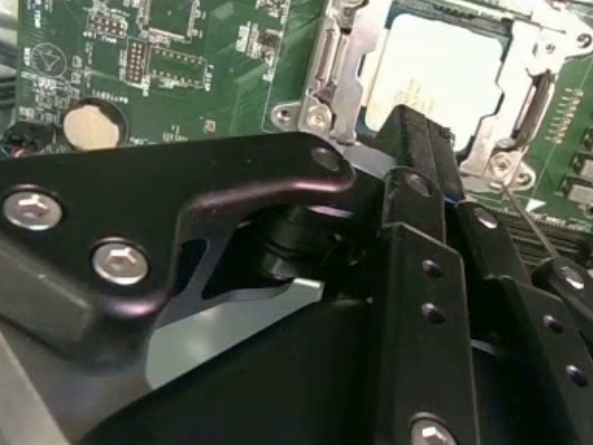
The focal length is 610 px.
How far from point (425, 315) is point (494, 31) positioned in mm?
150

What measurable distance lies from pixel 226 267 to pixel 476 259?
1.73 inches

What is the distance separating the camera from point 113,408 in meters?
0.070

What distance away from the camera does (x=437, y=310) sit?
83 mm

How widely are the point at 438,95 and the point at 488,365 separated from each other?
138mm

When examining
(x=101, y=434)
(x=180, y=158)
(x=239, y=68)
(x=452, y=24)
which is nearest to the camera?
(x=101, y=434)

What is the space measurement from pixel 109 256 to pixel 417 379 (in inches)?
1.49

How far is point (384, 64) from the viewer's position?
8.08 inches

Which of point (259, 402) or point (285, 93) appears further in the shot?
point (285, 93)

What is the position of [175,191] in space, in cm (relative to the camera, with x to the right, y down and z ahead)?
(-1.6, -0.4, 8.7)

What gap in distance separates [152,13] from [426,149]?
0.395 ft

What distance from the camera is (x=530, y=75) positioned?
205mm

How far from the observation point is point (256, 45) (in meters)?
0.215

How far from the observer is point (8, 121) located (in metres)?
0.261

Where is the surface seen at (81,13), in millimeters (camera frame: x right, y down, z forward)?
(-74, -73, 217)

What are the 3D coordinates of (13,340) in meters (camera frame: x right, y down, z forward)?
(-0.031, 0.013, 0.072)

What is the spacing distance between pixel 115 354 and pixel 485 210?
0.083 metres

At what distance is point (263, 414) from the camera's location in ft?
0.224

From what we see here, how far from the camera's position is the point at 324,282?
11.6 centimetres

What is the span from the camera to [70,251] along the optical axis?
7.2 centimetres

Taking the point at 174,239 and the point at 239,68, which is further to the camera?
the point at 239,68

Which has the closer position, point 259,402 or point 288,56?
point 259,402

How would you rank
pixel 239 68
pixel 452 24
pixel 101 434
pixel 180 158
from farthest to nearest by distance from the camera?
pixel 239 68 > pixel 452 24 > pixel 180 158 > pixel 101 434
